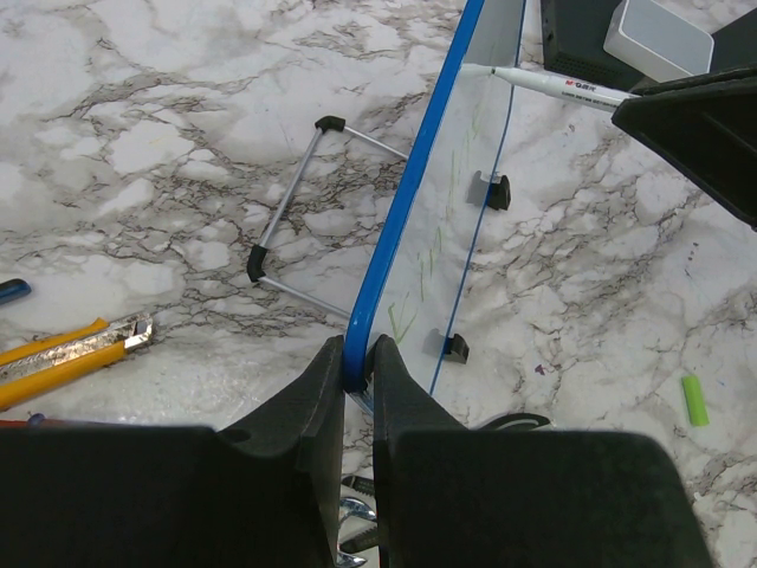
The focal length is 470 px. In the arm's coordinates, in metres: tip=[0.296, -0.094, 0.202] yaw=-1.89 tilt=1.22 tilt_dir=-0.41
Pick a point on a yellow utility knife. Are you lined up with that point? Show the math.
Yellow utility knife: pixel (38, 367)
Spot straight below the gripper: (361, 348)
Offset right in the picture ≈ -0.166 m
Offset up in the picture ≈ 0.016 m, ignoring height (the point only appears below the landing spot because of the viewpoint)
Picture right, in the arm's axes = (cos(yaw), sin(yaw)) = (cos(-1.89), sin(-1.89)) = (-0.314, -0.949)
Picture up, in the arm's axes = (-sin(yaw), cos(yaw)) = (0.949, -0.314)
Move = offset right × picture right + offset up × picture up = -0.166 × (-0.314, -0.949) + 0.016 × (0.949, -0.314) = (0.067, 0.153) m
Goal = tip + move = (0.296, -0.094) + (0.067, 0.153) = (0.363, 0.059) m
Distance to move = √(0.067² + 0.153²) = 0.167 m
Lined up (within 0.02 m)? 0.167 ≥ 0.02, so no
